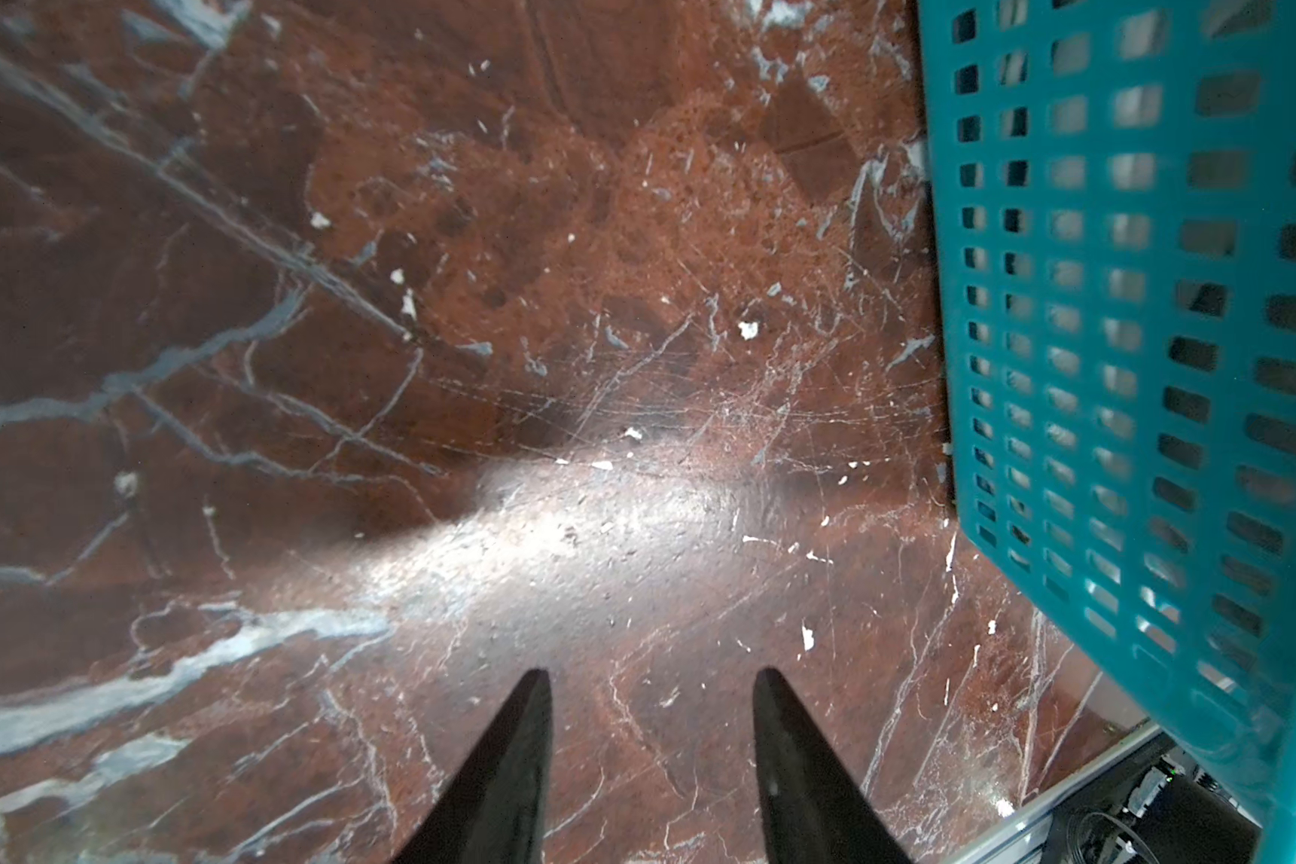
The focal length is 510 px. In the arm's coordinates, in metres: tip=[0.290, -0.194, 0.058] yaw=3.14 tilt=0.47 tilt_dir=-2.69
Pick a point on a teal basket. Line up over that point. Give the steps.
Teal basket: at (1155, 99)
Where the gripper would land: (571, 563)
Error right in the image ~ 0.090 m
Error up in the image ~ 0.100 m
Image right, in the arm's axes = (cos(yaw), sin(yaw)) = (cos(3.14), sin(3.14)) = (-1.000, 0.002)
Image up, in the arm's axes = (-sin(yaw), cos(yaw)) = (-0.002, -1.000)
Move = error right * image right + error up * image up = 0.090 * (-1.000, 0.002) + 0.100 * (-0.002, -1.000) = (-0.090, -0.100) m
Goal = tip + move = (0.290, -0.194) + (-0.090, -0.100) = (0.200, -0.294) m
Distance to move = sqrt((-0.090)**2 + (-0.100)**2) = 0.135 m
Lined up before moving (within 0.02 m)? 0.135 >= 0.02, so no
